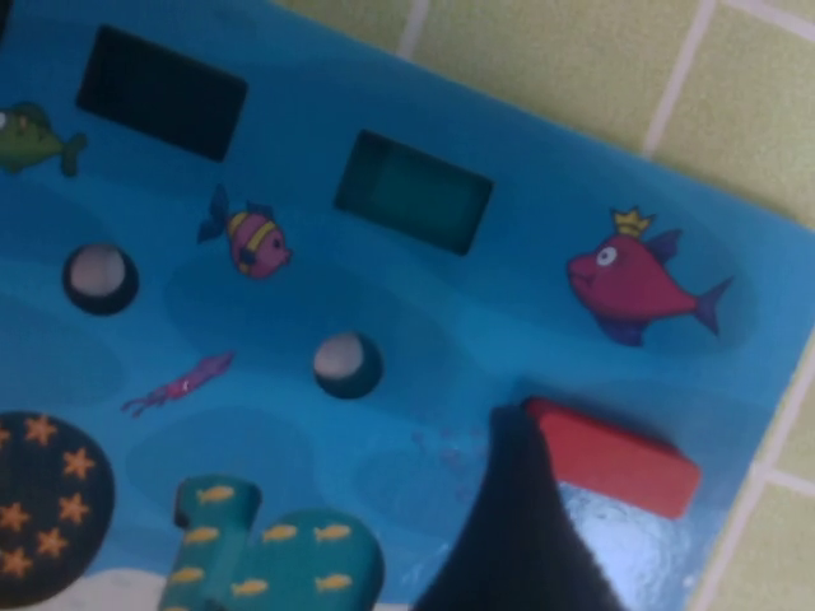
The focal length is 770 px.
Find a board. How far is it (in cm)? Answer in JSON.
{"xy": [382, 318], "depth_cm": 14.8}
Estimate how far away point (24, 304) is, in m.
0.144
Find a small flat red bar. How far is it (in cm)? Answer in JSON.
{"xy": [613, 457], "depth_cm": 14.9}
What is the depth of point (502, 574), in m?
0.070
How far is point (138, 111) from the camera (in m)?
0.140
